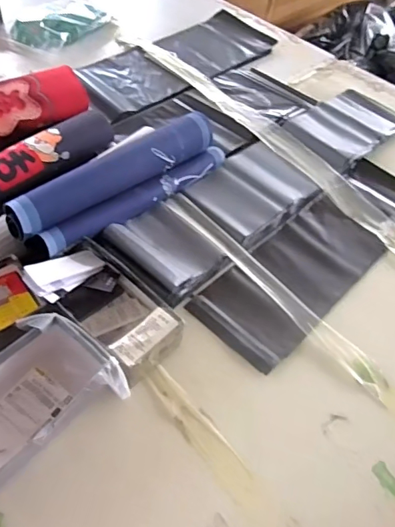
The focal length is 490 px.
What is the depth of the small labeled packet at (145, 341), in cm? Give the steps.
Endpoints: (121, 366), (180, 319)
Actual size ≈ 9.9 cm
Size in the image = sqrt((180 - 121)^2 + (366 - 319)^2) = 75 px
Distance from the camera = focal length * actual size / size in the image = 490 * 9.9 / 75 = 64.7 cm
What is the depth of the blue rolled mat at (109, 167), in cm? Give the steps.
Endpoints: (9, 227), (208, 125)
Actual size ≈ 35.9 cm
Size in the image = sqrt((208 - 9)^2 + (227 - 125)^2) = 224 px
Distance from the camera = focal length * actual size / size in the image = 490 * 35.9 / 224 = 78.5 cm
